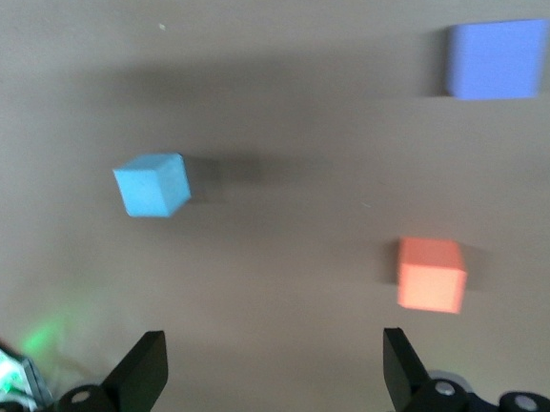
Input: Find the gripper displacement, left-right and up-down in the camera view, that aligns it with the purple block at (497, 59). No need to be exact.
Output: Right by 172 mm, then up by 158 mm
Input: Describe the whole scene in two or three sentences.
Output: Three colored blocks sit apart from one another on a plain gray surface: a light blue one on the left, a darker blue one at the top right and an orange-red one on the right. Two black gripper fingers reach in from the bottom edge. A green light glows in the bottom left corner.
Input: For alignment with the blue block at (152, 186), what lateral step should the arm take? No need to be exact.
Output: Left by 161 mm
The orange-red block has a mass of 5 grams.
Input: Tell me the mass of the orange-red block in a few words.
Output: 5 grams
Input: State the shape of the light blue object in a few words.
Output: A cube
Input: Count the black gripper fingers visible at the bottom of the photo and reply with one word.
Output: Two
Input: The distance from the gripper fingertips to the orange block at (431, 273) is what? No need to be exact.
Output: Roughly 289 mm
Input: How far is the purple block at (497, 59) from where the picture was taken? No need to be exact.
Output: Roughly 296 mm
